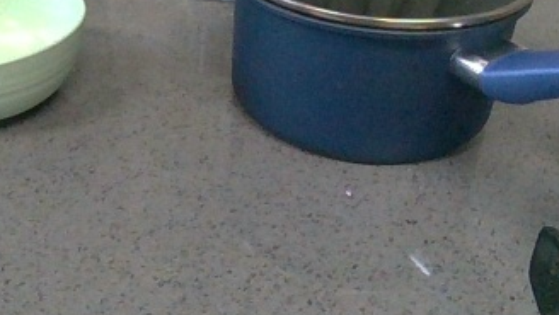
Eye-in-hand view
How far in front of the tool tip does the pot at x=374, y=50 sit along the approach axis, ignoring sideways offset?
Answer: 22.0 cm
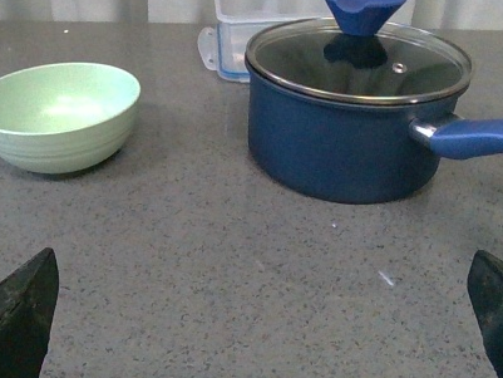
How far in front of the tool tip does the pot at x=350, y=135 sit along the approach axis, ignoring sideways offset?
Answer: 22.2 cm
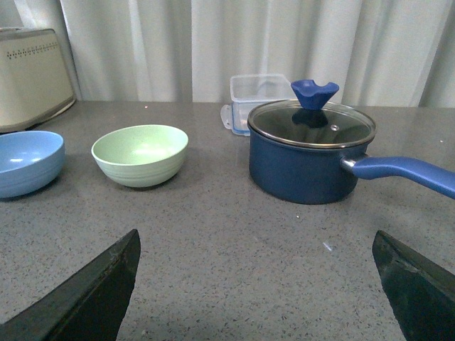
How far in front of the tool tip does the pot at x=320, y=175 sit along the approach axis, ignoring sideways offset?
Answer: 22.1 cm
